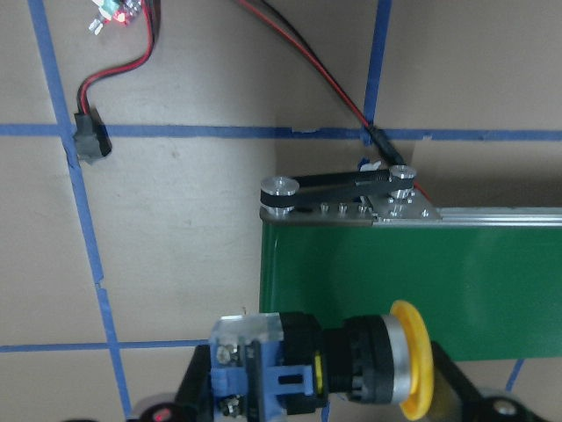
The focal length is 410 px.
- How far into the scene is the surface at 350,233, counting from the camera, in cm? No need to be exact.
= 30
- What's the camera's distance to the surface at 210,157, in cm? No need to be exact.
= 34
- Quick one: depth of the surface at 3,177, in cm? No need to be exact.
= 33
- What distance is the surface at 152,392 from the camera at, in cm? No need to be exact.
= 48
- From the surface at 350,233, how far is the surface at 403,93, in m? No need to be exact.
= 0.12
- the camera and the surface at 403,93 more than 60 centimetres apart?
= Nope
